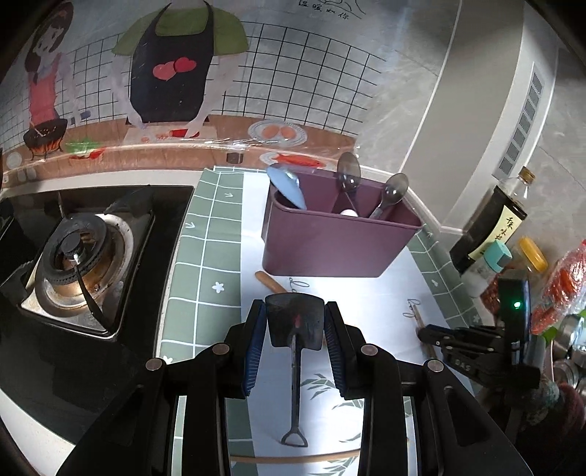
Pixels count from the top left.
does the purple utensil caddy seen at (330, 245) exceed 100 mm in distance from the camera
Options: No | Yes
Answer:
Yes
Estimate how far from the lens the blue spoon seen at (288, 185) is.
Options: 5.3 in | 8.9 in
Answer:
8.9 in
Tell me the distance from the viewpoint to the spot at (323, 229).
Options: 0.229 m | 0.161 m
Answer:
0.229 m
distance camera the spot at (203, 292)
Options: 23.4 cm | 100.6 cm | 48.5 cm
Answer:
23.4 cm
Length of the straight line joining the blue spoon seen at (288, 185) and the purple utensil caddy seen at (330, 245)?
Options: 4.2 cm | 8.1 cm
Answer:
8.1 cm
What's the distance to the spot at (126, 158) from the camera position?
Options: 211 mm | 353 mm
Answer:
353 mm
